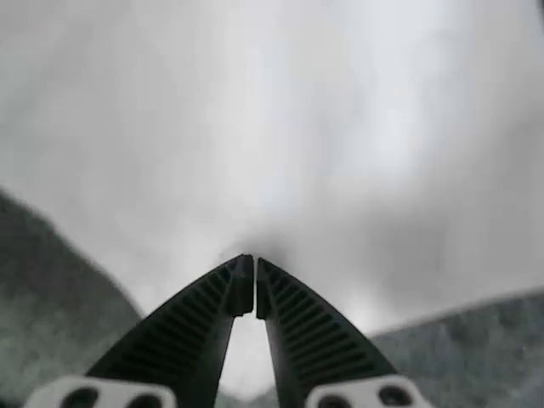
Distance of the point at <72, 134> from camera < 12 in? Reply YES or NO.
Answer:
YES
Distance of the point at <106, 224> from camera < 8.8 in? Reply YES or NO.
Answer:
YES
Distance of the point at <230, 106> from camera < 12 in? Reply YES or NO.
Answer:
YES
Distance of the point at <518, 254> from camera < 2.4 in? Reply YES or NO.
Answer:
NO
